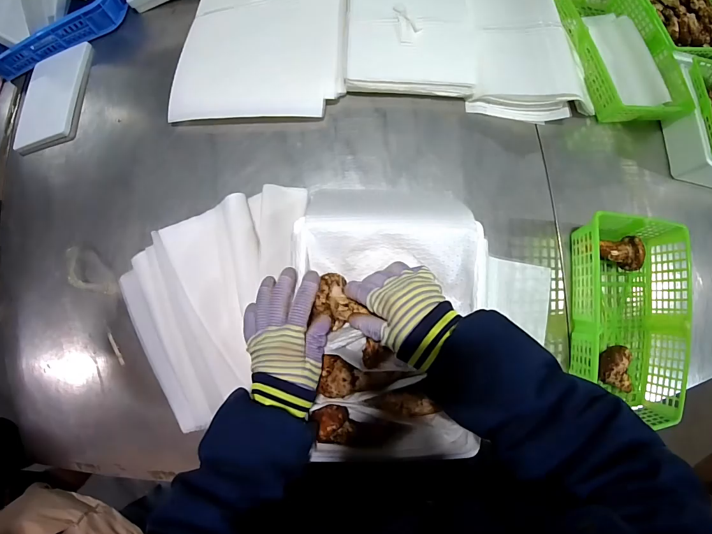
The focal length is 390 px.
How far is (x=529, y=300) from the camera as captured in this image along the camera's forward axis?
56.5 cm

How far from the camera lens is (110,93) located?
0.60 metres

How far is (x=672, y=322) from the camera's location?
1.633 ft

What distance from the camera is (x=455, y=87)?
0.56 metres

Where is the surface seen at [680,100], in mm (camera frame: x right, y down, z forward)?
(609, -331, 504)

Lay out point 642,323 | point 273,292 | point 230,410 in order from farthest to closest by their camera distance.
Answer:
point 642,323, point 273,292, point 230,410

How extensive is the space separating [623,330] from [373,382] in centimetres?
45.6

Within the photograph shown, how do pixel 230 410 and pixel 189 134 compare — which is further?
pixel 189 134

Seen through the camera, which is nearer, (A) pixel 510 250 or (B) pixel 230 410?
(B) pixel 230 410

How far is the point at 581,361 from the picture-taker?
0.53 meters

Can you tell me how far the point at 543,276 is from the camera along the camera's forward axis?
0.56 m

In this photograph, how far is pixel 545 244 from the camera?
1.894ft

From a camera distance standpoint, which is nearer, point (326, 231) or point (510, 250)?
point (326, 231)

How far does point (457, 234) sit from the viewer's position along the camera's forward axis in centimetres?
44.8

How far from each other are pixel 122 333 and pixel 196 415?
0.19 m

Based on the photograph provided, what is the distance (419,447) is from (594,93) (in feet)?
2.16

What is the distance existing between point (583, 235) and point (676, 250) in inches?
7.77

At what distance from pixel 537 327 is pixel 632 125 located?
1.512 ft

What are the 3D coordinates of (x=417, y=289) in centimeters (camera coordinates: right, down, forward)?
(6.1, 2.2, 38.4)

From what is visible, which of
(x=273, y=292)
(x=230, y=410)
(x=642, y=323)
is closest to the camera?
(x=230, y=410)

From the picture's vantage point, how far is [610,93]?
0.52m

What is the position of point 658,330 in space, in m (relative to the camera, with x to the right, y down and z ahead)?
(0.529, 0.108, 0.531)

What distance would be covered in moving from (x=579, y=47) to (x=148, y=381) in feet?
3.10
